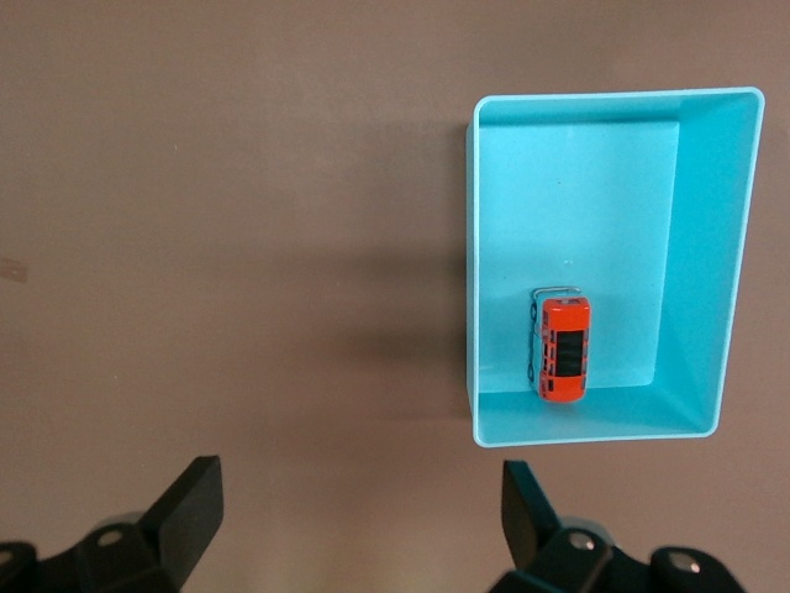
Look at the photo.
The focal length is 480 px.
(1) How far are the tips of the gripper jaws from the bus at (564, 351)?
(a) 36.7 cm
(b) 58.1 cm
Solution: a
(2) displacement to the blue box at (696, 260), fingertip origin, gripper axes
(a) 30.7 cm left, 6.2 cm up, 30.8 cm forward
(b) 30.7 cm right, 6.2 cm up, 30.8 cm forward
(c) 30.7 cm left, 6.2 cm down, 30.8 cm forward
(d) 30.7 cm right, 6.2 cm down, 30.8 cm forward
Solution: b
